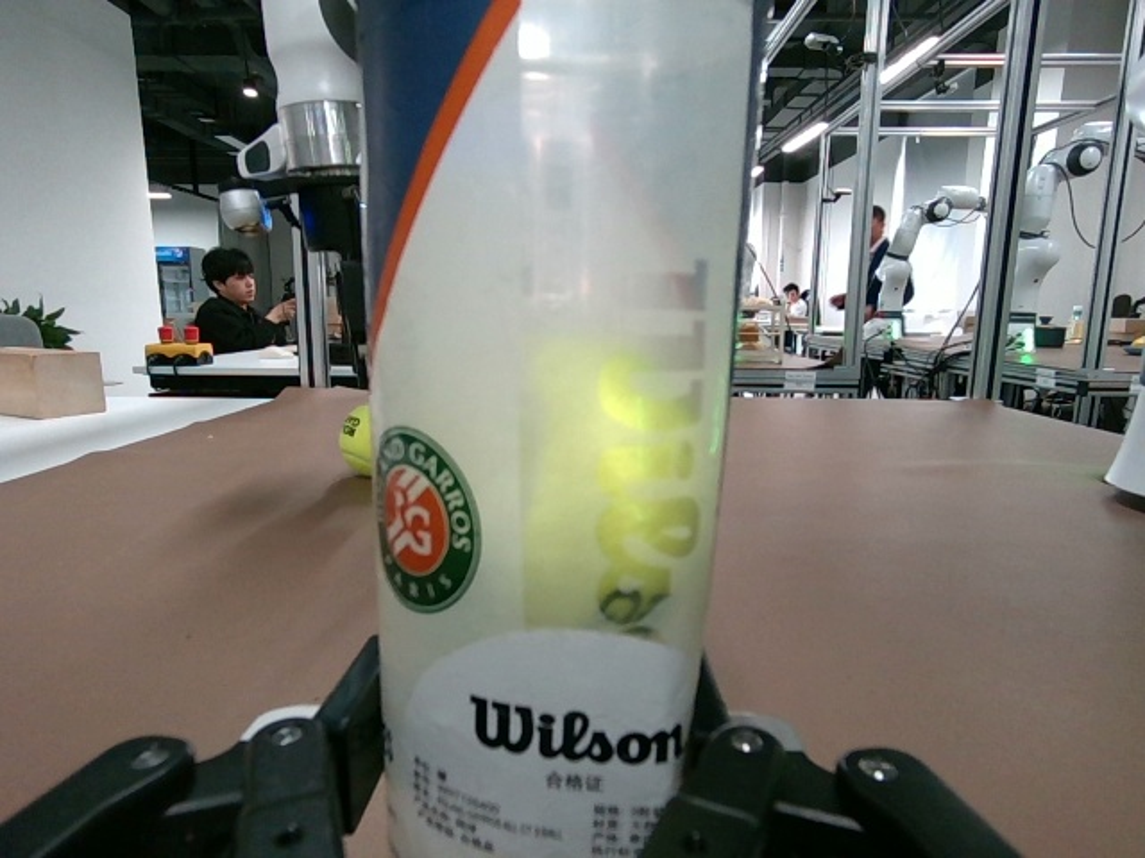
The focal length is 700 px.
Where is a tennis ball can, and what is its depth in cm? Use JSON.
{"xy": [559, 143], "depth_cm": 8.6}
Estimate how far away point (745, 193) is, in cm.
9.9
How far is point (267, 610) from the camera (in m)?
0.350
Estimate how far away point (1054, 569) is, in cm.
41.8
